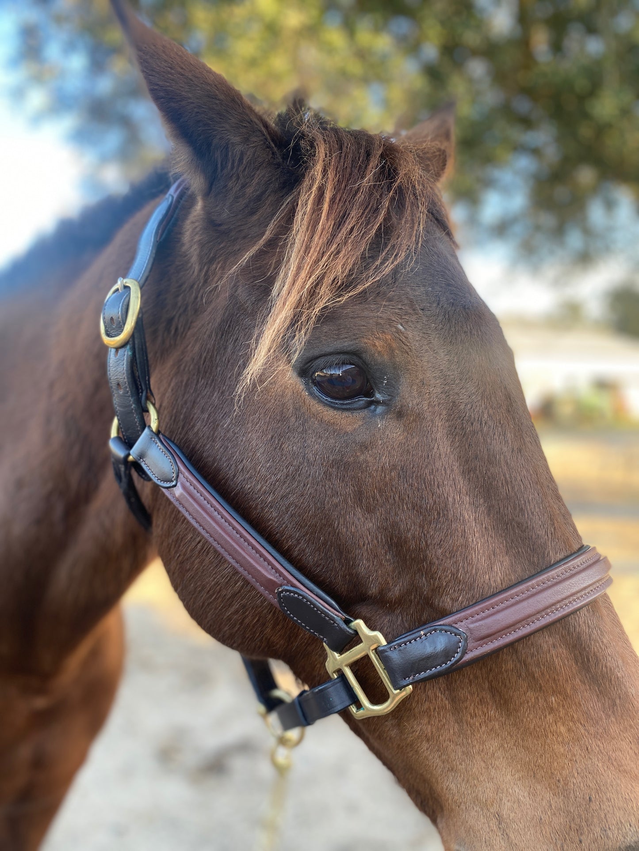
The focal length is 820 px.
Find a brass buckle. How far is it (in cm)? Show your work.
Location: (360, 653)
Opposite edges: (348, 625), (383, 714)
Size in pixels = √((383 - 348)² + (714 - 625)²) = 96 px
Real size ≈ 6.0 cm
Depth = focal length × real size / size in pixels = 820 × 6.0 / 96 = 51.2 cm
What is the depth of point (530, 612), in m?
0.48
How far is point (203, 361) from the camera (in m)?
0.57
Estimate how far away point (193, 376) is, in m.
0.58
